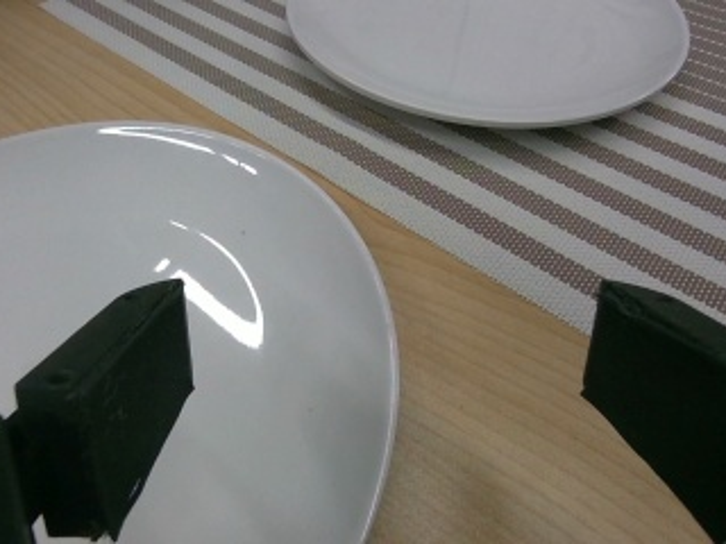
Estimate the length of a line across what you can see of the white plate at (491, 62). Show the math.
Physical size ≈ 16.4 cm
Opposite edges: (318, 63), (681, 63)
Apparent size = 681 - 318 = 363 px
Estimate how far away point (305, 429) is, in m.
0.14
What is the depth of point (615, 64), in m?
0.24
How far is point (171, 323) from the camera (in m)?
0.09
